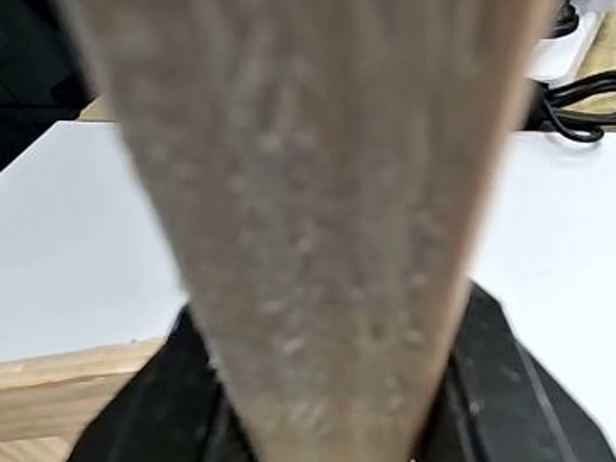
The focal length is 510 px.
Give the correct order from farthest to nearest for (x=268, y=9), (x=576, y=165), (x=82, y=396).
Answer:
(x=576, y=165) → (x=82, y=396) → (x=268, y=9)

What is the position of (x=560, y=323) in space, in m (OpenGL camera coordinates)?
(0.126, -0.046, -0.248)

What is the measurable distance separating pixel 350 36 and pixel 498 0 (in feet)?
0.04

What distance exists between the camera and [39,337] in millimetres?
351

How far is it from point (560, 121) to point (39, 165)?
1.509 ft

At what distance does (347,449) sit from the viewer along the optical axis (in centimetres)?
6.6

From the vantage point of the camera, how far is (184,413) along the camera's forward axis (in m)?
0.06

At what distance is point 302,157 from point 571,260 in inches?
10.49

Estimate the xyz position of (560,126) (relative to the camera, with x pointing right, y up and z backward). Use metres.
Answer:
(0.164, 0.067, -0.326)

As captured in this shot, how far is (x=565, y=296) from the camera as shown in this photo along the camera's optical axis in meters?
0.26

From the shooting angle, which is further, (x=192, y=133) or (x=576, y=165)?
(x=576, y=165)

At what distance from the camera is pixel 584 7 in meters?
0.39

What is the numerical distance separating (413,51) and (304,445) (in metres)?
0.05

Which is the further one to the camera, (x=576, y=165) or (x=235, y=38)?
(x=576, y=165)

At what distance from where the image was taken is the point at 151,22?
0.131ft

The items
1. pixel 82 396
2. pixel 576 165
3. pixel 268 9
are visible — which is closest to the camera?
pixel 268 9

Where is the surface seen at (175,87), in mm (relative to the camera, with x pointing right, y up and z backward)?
(-11, 12, -43)

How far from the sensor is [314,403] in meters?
0.06

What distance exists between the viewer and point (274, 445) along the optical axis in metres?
0.07

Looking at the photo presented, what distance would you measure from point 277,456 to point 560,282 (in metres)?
0.24

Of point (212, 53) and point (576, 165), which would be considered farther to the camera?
point (576, 165)

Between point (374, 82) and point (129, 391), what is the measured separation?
0.153 ft

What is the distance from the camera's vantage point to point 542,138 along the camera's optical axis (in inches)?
13.37
